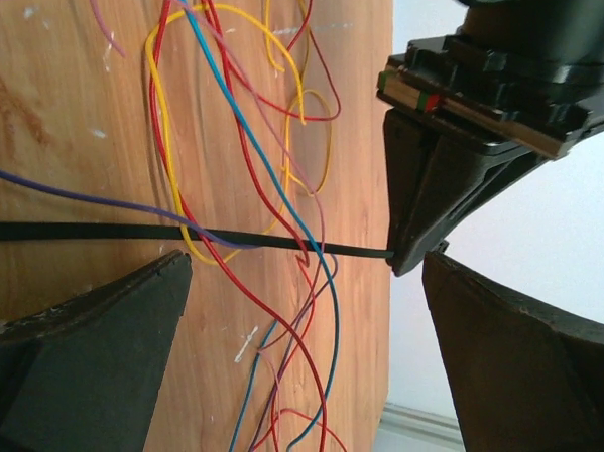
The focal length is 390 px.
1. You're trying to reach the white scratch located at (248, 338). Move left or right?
Left.
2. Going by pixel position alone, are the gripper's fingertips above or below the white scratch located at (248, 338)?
Above.
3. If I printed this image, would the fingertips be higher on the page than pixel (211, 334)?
Yes.
